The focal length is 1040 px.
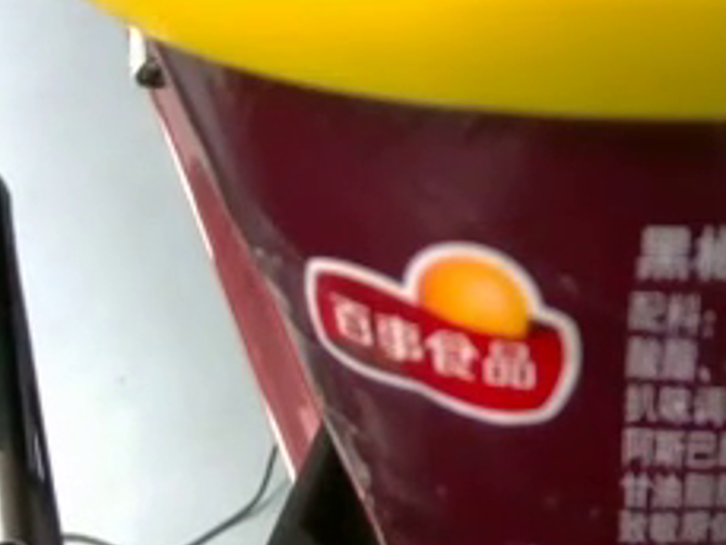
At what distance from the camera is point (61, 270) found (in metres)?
1.58

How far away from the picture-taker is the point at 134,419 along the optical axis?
1.39 m

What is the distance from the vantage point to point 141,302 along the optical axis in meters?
1.50

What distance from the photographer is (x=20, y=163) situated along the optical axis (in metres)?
1.75

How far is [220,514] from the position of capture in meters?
1.27

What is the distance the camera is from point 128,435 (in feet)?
4.53

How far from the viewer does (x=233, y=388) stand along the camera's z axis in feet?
4.50

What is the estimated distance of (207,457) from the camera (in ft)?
4.33

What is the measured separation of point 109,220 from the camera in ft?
5.28
